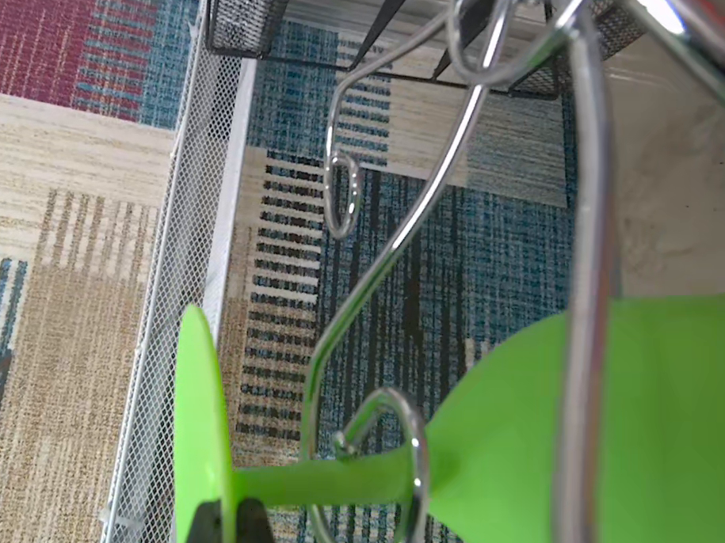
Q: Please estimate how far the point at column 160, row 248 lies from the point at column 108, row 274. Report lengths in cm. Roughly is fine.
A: About 6 cm
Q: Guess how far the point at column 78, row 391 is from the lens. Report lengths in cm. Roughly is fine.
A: About 40 cm
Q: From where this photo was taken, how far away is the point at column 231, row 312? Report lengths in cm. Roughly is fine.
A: About 46 cm
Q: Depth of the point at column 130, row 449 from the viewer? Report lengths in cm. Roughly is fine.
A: About 38 cm
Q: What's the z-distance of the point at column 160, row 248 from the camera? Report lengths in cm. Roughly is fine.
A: About 41 cm
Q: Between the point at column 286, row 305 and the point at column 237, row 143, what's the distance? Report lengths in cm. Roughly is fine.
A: About 15 cm
